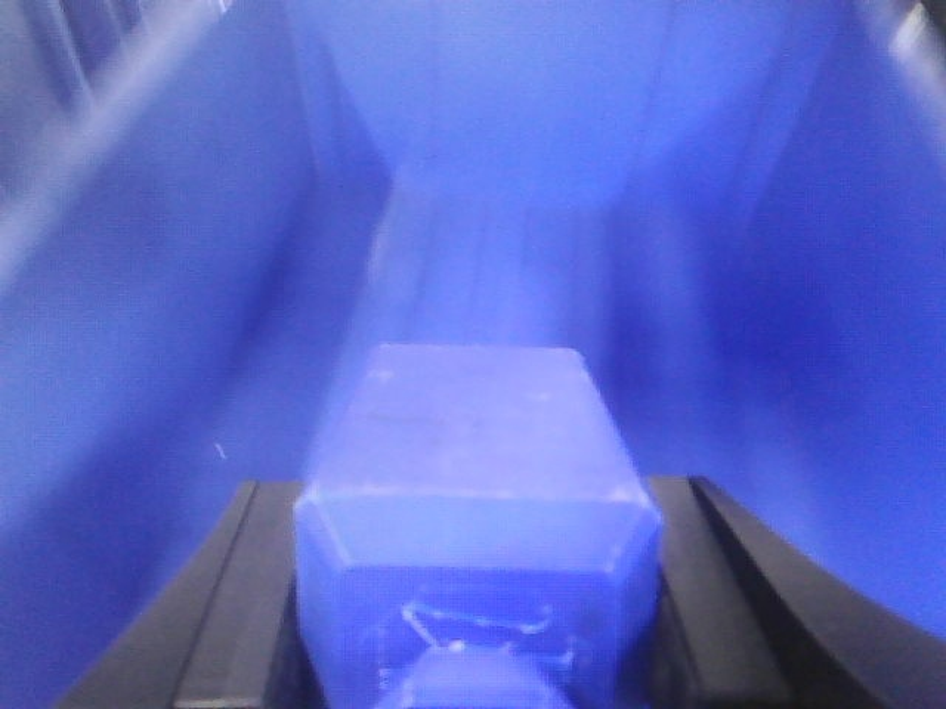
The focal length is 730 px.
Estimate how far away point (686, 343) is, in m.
0.43
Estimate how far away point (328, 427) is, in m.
0.39
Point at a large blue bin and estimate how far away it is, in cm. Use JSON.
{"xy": [688, 192], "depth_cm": 49.9}
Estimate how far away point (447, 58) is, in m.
0.45
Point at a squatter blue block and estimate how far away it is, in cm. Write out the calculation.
Position in the image: (478, 520)
Edge pixels: (297, 527), (660, 525)
Size in pixels = sqrt((660 - 297)**2 + (527 - 525)**2) = 363 px
Real size ~ 4.0 cm
Depth = focal length * real size / size in pixels = 730 * 4.0 / 363 = 8.0 cm
